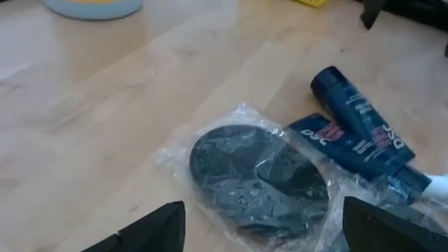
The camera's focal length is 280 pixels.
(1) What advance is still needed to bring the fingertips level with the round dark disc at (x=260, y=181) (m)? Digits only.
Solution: 0.061
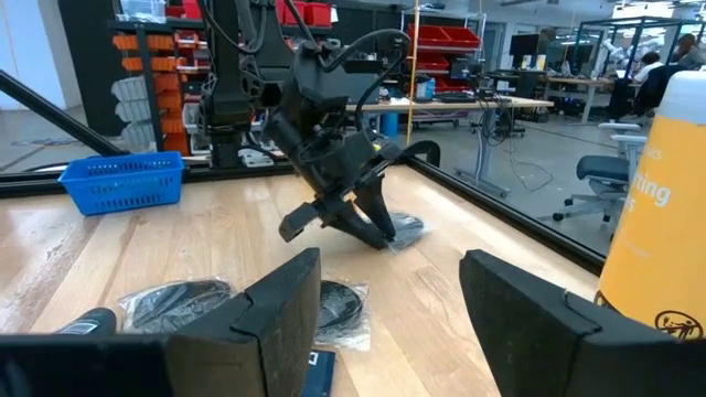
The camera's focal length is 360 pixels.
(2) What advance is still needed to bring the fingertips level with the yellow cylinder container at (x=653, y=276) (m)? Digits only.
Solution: 0.116
